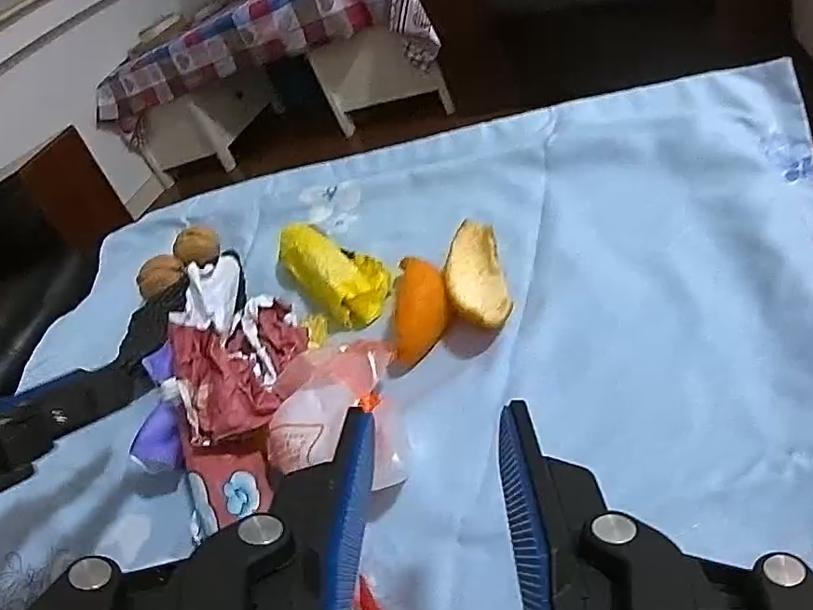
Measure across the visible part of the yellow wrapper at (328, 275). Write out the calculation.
True size ≈ 3.3 cm
Opposite edges: (314, 304), (342, 249)
Size in the image = sqrt((342 - 314)^2 + (304 - 249)^2) = 62 px
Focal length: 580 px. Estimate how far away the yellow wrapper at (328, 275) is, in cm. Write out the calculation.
Distance = focal length * true size / size in the image = 580 * 3.3 / 62 = 30.9 cm
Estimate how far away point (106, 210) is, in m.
1.114
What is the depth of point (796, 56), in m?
1.136
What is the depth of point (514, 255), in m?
0.292
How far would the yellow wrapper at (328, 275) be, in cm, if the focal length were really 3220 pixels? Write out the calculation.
Distance = focal length * true size / size in the image = 3220 * 3.3 / 62 = 171.4 cm
